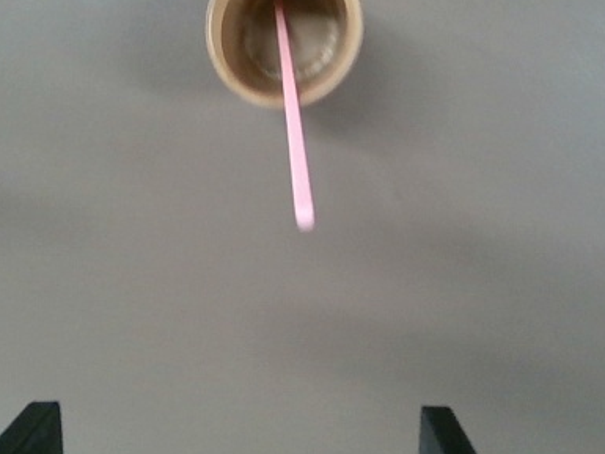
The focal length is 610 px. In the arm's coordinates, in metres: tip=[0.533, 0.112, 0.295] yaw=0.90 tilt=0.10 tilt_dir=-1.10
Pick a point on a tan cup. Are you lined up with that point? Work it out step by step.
Tan cup: pixel (308, 14)
Where the gripper would land: (284, 197)
Offset right in the image ≈ 0.019 m
Offset up in the image ≈ 0.131 m
Image right, in the arm's axes = (cos(yaw), sin(yaw)) = (cos(0.90), sin(0.90)) = (0.622, 0.783)
Image up, in the arm's axes = (-sin(yaw), cos(yaw)) = (-0.783, 0.622)
Move = offset right × image right + offset up × image up = 0.019 × (0.622, 0.783) + 0.131 × (-0.783, 0.622) = (-0.091, 0.096) m
New position = tip + move = (0.533, 0.112) + (-0.091, 0.096) = (0.442, 0.208) m
Length of the move = √((-0.091)² + 0.096²) = 0.132 m
Lined up (within 0.02 m)? 0.132 ≥ 0.02, so no
